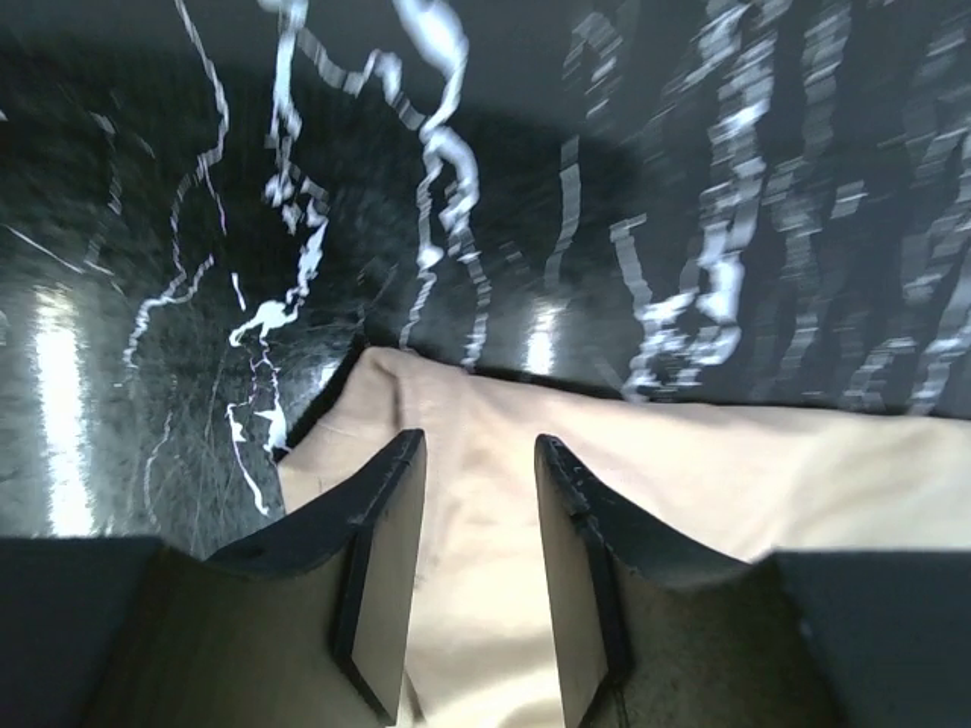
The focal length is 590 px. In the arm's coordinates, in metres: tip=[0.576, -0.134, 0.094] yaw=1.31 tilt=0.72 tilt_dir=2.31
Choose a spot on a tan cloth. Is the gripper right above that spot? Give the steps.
Tan cloth: at (486, 608)
Where the gripper would land: (405, 381)
Error right in the picture ≈ 0.040 m
Error up in the picture ≈ -0.117 m
Picture right, in the arm's axes = (cos(yaw), sin(yaw)) = (cos(1.31), sin(1.31)) = (0.258, 0.966)
Picture up, in the arm's axes = (-sin(yaw), cos(yaw)) = (-0.966, 0.258)
Move = error right × picture right + error up × picture up = 0.040 × (0.258, 0.966) + (-0.117) × (-0.966, 0.258) = (0.123, 0.008) m
Target = tip + move = (0.576, -0.134) + (0.123, 0.008) = (0.699, -0.126) m
Distance to move = √(0.123² + 0.008²) = 0.123 m
Lined up (within 0.02 m)? 0.123 ≥ 0.02, so no
